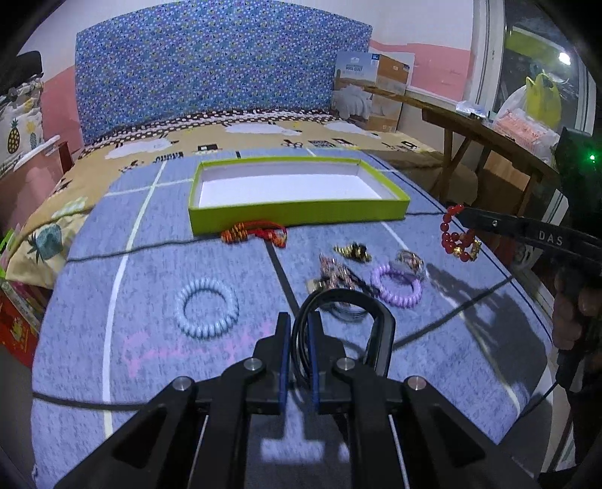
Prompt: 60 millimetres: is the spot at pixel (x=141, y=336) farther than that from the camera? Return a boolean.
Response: True

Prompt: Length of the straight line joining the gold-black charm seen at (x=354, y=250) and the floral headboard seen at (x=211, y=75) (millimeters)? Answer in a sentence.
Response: The direct distance between the gold-black charm seen at (x=354, y=250) and the floral headboard seen at (x=211, y=75) works out to 1398 millimetres.

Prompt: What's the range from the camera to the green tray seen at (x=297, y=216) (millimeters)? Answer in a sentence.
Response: Measured from the camera, the green tray seen at (x=297, y=216) is 250 millimetres away.

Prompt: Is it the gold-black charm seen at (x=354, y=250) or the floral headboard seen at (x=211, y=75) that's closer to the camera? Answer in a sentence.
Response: In the depth comparison of the gold-black charm seen at (x=354, y=250) and the floral headboard seen at (x=211, y=75), the closer one is the gold-black charm.

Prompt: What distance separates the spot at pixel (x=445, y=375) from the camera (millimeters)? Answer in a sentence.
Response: The range from the camera to the spot at pixel (x=445, y=375) is 138 millimetres.

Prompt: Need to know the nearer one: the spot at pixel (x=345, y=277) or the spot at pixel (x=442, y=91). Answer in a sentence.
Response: Of the spot at pixel (x=345, y=277) and the spot at pixel (x=442, y=91), the lower depth value goes to the spot at pixel (x=345, y=277).

